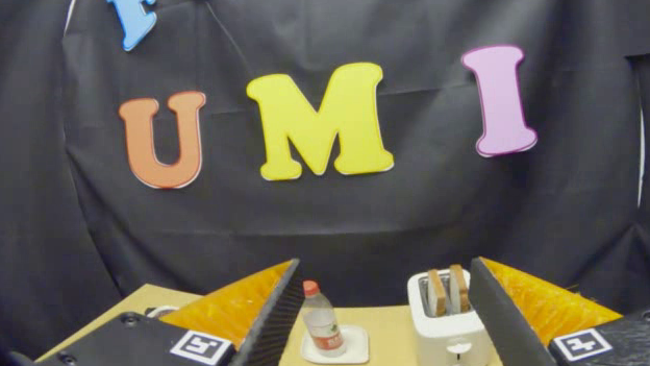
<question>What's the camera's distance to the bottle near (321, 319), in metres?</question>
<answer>0.555 metres</answer>
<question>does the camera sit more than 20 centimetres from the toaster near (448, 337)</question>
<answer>Yes</answer>
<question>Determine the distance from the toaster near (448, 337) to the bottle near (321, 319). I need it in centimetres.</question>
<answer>22.3 centimetres</answer>
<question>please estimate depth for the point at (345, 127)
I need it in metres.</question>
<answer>0.814 metres</answer>
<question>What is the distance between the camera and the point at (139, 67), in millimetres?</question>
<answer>891 millimetres</answer>
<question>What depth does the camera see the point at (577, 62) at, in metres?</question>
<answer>0.627 metres</answer>
